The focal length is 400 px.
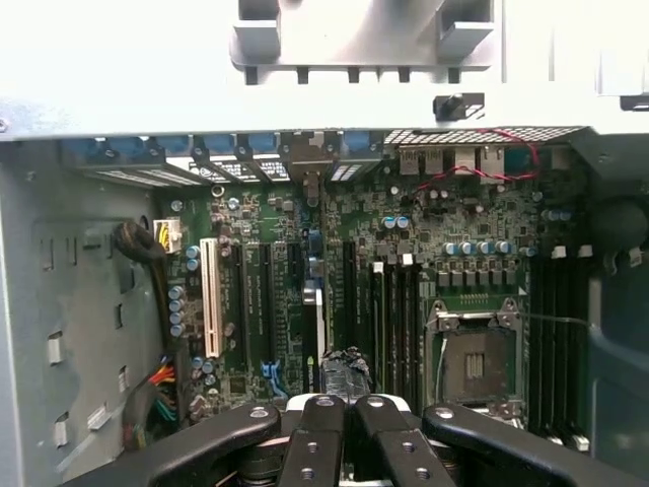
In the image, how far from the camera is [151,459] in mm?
81

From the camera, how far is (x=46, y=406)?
0.560ft

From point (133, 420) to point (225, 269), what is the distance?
4.47 inches

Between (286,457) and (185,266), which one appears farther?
(185,266)

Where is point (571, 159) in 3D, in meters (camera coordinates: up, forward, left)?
(0.062, 0.280, -0.175)

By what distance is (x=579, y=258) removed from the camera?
300 millimetres

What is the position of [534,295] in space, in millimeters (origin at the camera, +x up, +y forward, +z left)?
(-37, 306, -163)

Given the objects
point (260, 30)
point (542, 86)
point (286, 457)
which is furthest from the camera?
point (260, 30)

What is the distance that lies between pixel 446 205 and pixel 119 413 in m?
0.257

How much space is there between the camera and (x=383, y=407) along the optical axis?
11.1cm

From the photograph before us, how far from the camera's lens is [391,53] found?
0.307m

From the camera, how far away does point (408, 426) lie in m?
0.098

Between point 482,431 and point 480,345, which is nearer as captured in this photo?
point 482,431

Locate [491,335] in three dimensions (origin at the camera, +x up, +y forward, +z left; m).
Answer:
(-0.067, 0.306, -0.129)

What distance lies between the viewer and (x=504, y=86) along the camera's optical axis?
0.148 metres

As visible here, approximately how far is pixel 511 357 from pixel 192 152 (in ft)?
0.898

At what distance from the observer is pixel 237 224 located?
29.6cm

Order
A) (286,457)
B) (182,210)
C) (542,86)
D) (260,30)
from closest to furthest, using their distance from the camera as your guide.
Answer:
(286,457)
(542,86)
(260,30)
(182,210)

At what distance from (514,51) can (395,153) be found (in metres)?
0.141

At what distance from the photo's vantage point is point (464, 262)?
0.990 feet

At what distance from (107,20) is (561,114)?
31.5 centimetres

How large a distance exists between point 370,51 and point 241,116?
203 millimetres
